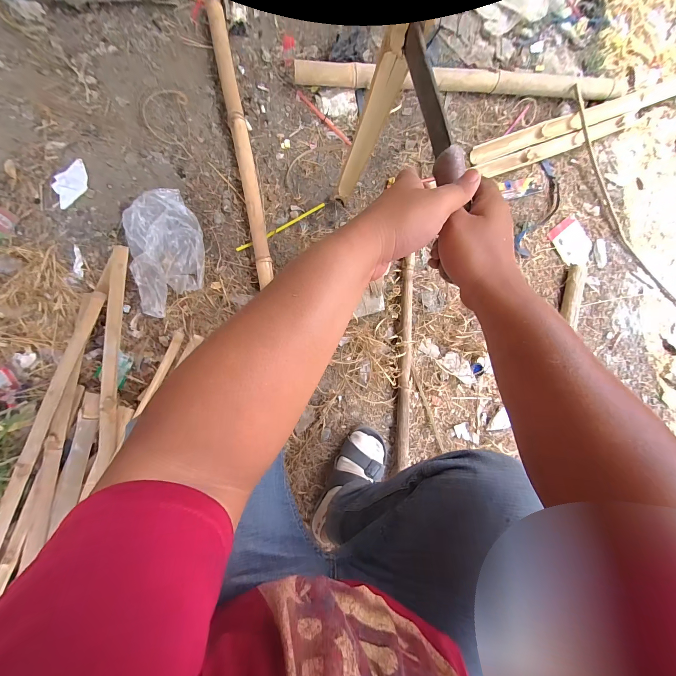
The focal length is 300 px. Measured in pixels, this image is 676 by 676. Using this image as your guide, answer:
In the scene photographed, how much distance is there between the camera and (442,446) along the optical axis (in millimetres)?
723

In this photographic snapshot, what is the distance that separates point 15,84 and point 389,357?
1001 millimetres

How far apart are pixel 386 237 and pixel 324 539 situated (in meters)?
0.618

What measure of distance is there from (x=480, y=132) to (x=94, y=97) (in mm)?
926

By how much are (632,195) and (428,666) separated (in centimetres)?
122.2

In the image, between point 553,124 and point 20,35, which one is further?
point 553,124

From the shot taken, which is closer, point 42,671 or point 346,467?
point 42,671

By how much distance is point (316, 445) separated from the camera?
702 millimetres

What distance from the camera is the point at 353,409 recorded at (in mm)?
719

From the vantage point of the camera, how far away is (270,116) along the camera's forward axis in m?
0.740

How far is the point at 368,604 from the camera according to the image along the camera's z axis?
0.273 meters

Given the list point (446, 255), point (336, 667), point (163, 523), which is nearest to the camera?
point (163, 523)

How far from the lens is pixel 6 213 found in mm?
622

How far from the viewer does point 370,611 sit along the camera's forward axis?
0.268m

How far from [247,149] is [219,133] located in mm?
94

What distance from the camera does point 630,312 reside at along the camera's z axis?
85.6 cm

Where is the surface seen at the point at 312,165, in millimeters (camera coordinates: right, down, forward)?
(-63, -429, 744)

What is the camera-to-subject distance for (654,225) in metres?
0.896

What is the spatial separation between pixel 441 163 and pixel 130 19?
0.868 meters

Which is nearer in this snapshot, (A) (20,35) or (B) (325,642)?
(B) (325,642)

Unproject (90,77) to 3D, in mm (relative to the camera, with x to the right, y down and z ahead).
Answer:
(-547, -574, 658)

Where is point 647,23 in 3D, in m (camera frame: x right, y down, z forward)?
(0.935, -0.952, 0.903)

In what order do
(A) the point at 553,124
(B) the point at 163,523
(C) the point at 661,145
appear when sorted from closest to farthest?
(B) the point at 163,523 → (A) the point at 553,124 → (C) the point at 661,145
